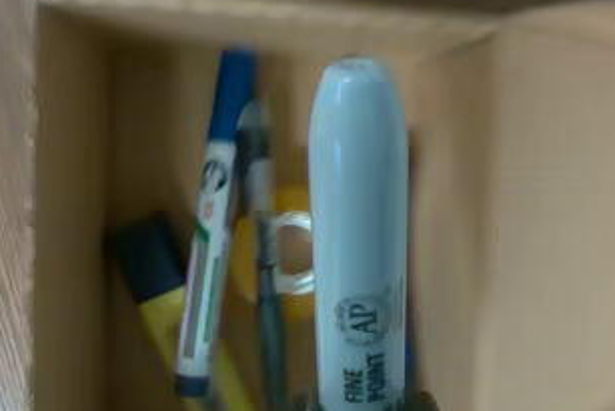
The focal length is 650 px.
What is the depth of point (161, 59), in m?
0.270
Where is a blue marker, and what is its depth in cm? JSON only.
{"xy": [237, 77], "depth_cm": 26.9}
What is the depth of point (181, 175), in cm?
27.6
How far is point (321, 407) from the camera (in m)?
0.084
